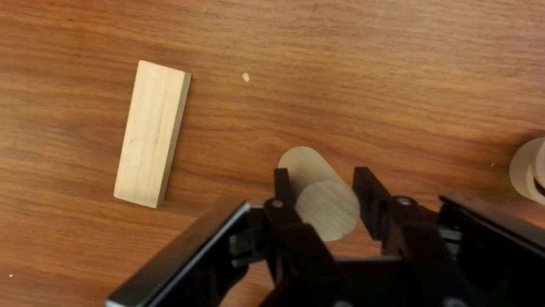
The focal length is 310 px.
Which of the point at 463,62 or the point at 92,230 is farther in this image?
the point at 92,230

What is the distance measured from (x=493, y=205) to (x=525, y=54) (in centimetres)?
9.7

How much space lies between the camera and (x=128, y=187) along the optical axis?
0.206m

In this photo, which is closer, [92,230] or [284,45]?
[284,45]

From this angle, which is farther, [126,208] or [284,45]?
[126,208]

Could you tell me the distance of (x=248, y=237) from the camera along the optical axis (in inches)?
4.59

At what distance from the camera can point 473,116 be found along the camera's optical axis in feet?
0.654

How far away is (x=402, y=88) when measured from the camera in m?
0.199

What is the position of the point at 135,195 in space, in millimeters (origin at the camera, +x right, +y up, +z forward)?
(-91, -27, 206)

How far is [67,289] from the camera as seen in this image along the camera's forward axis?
0.776 ft

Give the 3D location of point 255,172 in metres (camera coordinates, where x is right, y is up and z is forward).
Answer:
(-0.012, -0.013, 0.214)

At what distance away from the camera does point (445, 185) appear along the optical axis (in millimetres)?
208

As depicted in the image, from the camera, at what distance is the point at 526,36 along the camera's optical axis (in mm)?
189

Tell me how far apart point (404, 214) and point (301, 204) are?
0.158 ft

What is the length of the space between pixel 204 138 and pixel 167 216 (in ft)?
0.206

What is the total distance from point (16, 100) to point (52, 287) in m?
0.140

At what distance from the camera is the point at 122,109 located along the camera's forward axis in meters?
0.211

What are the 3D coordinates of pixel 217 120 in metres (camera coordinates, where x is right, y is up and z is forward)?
(-0.037, 0.022, 0.209)

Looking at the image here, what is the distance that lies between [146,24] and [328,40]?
11.7 cm

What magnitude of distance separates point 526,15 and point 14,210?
365 millimetres

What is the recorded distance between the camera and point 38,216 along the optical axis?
0.746 feet
